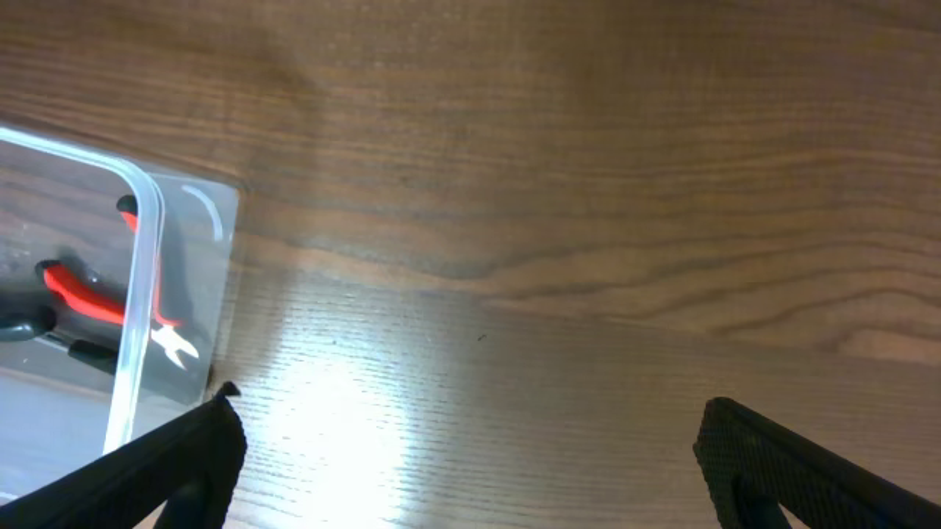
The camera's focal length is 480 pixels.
[request] how far is the pliers seen at x=86, y=301 away from the gripper tips
[reply] about 0.311 m
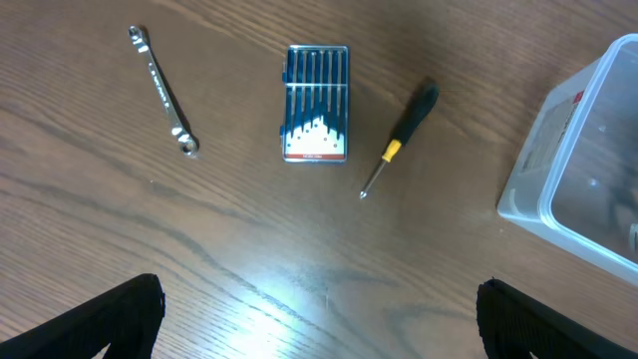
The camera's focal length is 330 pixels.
[request] how far is the black-and-yellow screwdriver seen at x=420, y=108 away from the gripper tips
[reply] about 0.314 m
